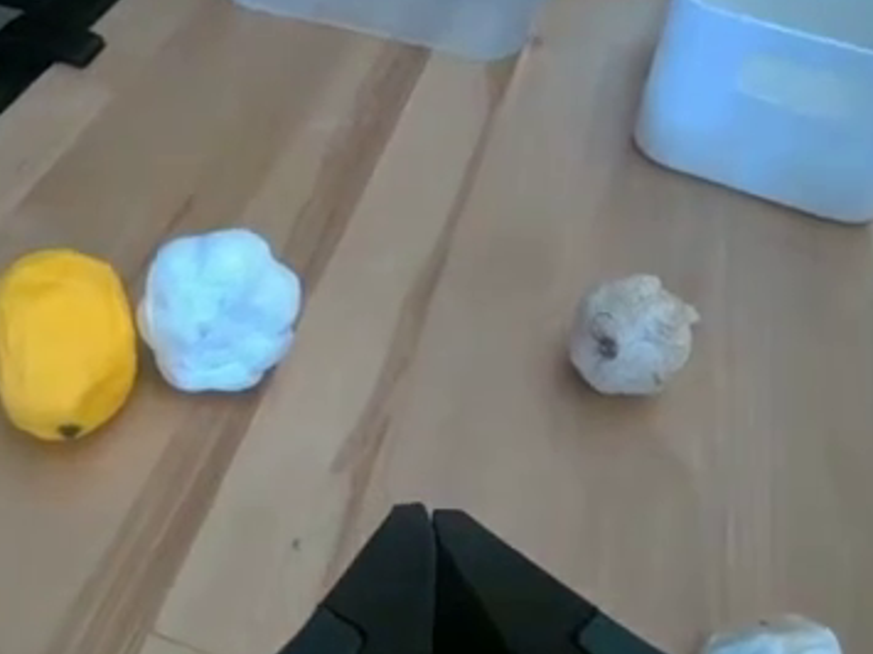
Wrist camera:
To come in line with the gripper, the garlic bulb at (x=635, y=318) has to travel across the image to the left.
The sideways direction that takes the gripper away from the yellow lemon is right.
